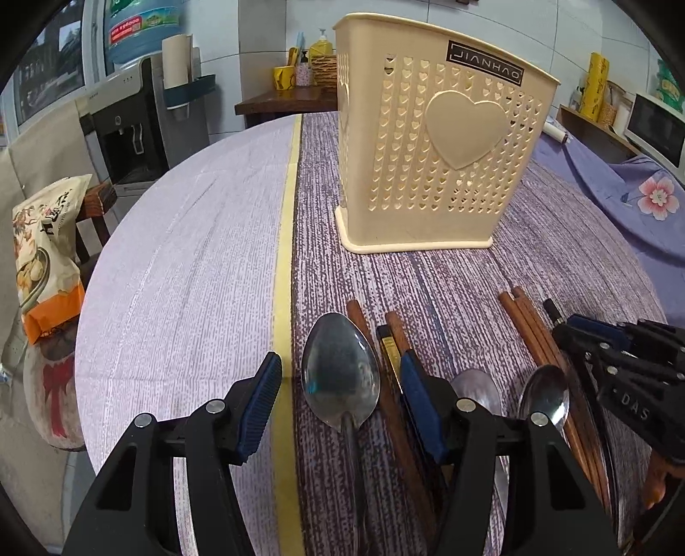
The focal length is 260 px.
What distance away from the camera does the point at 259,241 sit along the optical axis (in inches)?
7.58

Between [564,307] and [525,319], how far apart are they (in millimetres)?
62

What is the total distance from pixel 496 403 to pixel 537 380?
26mm

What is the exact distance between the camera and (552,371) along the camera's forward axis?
104 millimetres

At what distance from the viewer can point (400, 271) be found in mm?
177

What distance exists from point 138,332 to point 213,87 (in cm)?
84.9

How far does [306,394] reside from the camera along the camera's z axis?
0.112 metres

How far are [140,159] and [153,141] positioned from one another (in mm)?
119

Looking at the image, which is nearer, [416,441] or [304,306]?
[416,441]

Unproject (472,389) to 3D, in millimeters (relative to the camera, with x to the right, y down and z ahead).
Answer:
(63, 49, 109)

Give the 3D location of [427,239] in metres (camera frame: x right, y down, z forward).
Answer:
(0.064, -0.036, 0.188)

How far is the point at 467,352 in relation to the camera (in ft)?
0.451

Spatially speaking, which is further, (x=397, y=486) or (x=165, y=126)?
(x=165, y=126)

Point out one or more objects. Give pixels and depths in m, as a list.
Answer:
- striped purple cloth (428, 278): 0.174 m
- large steel spoon (340, 376): 0.109 m
- cream plastic holder (432, 141): 0.124 m

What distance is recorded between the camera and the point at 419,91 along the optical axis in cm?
10.1

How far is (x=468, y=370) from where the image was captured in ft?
0.378

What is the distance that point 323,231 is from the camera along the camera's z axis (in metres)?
0.202

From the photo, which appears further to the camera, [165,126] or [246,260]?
[165,126]
